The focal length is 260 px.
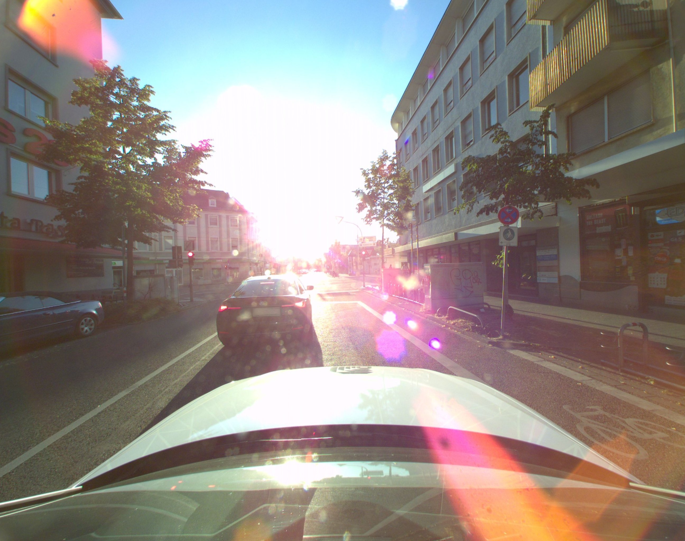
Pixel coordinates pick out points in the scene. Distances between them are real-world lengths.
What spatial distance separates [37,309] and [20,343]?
925 mm

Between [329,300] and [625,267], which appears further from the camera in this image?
[329,300]

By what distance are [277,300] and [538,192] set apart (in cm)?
587

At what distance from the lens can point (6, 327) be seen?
5.26 meters

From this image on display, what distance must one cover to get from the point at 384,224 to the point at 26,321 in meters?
14.5

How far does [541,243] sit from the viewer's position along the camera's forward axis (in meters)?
10.1

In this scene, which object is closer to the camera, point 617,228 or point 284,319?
point 284,319

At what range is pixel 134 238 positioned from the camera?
1105cm

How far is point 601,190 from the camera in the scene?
7962 mm

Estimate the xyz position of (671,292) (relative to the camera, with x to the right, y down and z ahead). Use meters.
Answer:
(8.19, 0.59, 6.48)

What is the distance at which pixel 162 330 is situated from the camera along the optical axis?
7.41m

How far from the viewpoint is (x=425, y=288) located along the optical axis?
9206mm

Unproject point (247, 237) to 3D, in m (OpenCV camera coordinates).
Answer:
(-16.53, -5.18, 42.45)

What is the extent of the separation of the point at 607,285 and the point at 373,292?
10.6 m

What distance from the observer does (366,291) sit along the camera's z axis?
689 inches

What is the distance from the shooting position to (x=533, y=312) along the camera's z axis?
7778mm

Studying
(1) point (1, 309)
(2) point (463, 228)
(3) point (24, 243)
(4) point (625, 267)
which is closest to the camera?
(1) point (1, 309)

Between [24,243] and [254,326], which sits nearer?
[254,326]

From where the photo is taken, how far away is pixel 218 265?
38977 millimetres

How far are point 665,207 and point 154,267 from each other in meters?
44.9

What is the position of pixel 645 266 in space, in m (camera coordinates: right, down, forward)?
(8.12, -0.06, 6.99)

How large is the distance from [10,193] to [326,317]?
40.8 feet

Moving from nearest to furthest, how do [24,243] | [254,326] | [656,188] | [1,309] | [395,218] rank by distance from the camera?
[254,326], [1,309], [656,188], [24,243], [395,218]
